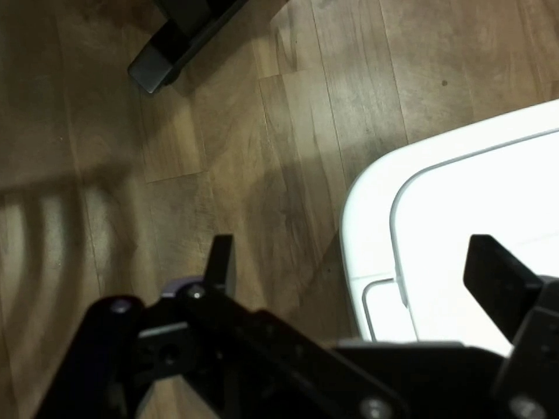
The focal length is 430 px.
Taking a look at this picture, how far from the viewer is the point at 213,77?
100.5 centimetres

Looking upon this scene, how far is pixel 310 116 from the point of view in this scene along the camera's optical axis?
0.980 meters

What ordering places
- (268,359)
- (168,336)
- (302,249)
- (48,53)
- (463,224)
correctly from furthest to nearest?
(48,53) → (302,249) → (463,224) → (168,336) → (268,359)

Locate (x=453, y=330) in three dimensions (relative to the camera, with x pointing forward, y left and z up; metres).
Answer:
(0.368, -0.149, -0.104)

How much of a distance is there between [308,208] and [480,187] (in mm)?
612

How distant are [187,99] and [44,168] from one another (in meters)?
0.393

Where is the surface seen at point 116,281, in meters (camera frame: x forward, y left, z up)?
(1.008, 0.386, -0.171)

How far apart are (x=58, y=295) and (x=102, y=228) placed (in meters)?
0.194

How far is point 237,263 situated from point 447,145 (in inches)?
26.47

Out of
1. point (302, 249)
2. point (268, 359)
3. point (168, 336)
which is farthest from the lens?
point (302, 249)

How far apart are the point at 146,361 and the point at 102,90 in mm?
1056

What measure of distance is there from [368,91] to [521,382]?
0.955 metres

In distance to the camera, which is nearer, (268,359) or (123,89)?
(268,359)

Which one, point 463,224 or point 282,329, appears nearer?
point 282,329

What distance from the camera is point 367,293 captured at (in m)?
0.381

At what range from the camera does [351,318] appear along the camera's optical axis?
958 mm

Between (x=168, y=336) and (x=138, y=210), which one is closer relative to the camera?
(x=168, y=336)

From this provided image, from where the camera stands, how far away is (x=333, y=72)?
3.208ft

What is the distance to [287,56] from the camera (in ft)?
3.247

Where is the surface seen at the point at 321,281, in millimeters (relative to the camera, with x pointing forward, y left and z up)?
(965, -95, -164)

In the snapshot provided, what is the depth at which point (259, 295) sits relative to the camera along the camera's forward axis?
97.5 centimetres

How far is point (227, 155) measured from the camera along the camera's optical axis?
0.995 metres

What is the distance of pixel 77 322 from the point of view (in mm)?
1013
